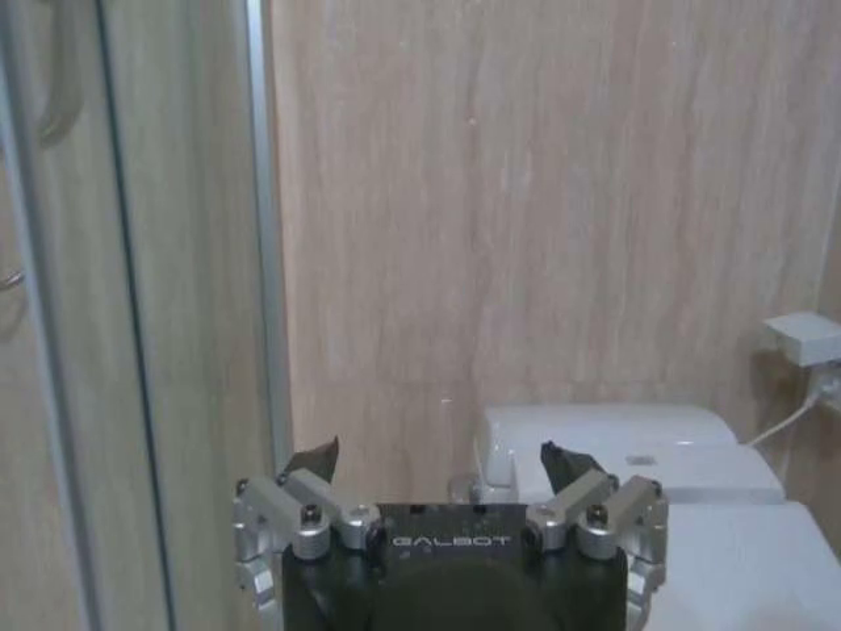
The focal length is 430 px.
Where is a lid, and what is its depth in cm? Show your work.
Position in the image: (513, 430)
Endpoints: (476, 447), (735, 440)
Apparent span = sqrt((735 - 476)^2 + (447 - 440)^2) = 259 px
Actual span ≈ 41.6 cm
Distance = focal length * actual span / apparent span = 430 * 41.6 / 259 = 69.1 cm
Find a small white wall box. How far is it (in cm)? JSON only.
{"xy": [807, 335], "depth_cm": 72.9}
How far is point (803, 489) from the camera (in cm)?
89.0
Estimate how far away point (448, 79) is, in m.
0.75
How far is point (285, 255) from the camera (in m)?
0.80
